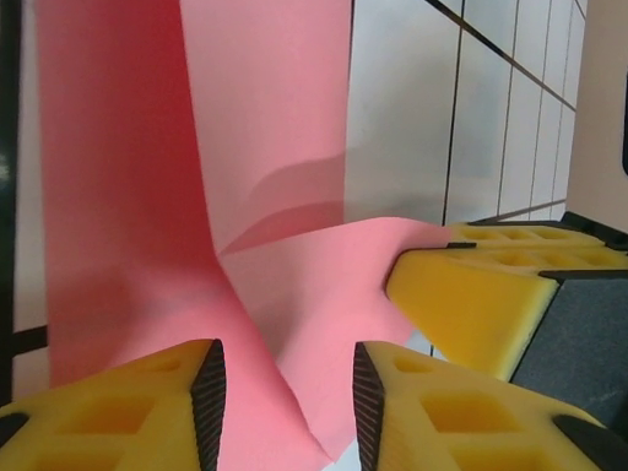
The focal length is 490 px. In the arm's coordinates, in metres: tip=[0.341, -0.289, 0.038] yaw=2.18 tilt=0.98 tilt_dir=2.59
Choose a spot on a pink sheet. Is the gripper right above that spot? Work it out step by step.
Pink sheet: at (150, 140)
Spot straight below the gripper: (190, 326)
Gap right in the picture: about -0.010 m
Gap up in the picture: about 0.043 m
Picture right, in the arm's axes = (cos(yaw), sin(yaw)) = (cos(2.18), sin(2.18)) = (-0.572, 0.820)
Picture up, in the arm's axes = (-sin(yaw), cos(yaw)) = (-0.820, -0.572)
Move = gap right * picture right + gap up * picture up = -0.010 * (-0.572, 0.820) + 0.043 * (-0.820, -0.572) = (-0.030, -0.033) m
Goal = tip + move = (0.341, -0.289) + (-0.030, -0.033) = (0.311, -0.322) m
Length of the move = sqrt((-0.030)^2 + (-0.033)^2) = 0.045 m
Lined up (within 0.02 m)? 0.045 >= 0.02, so no
